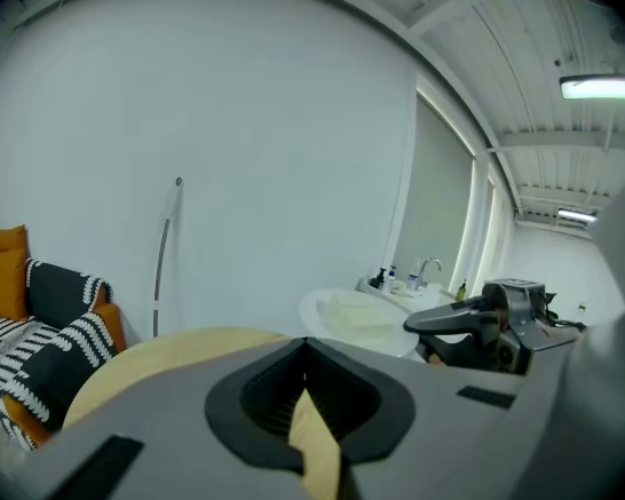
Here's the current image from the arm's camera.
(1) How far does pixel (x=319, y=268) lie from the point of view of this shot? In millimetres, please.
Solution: 905 millimetres
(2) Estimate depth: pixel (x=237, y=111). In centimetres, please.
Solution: 60.8 centimetres
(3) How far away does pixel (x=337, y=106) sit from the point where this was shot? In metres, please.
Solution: 0.772 metres
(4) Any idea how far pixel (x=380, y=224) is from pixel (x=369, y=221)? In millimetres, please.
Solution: 96 millimetres
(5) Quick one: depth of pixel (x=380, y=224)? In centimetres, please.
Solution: 101.3 centimetres
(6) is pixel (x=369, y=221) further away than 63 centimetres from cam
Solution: yes
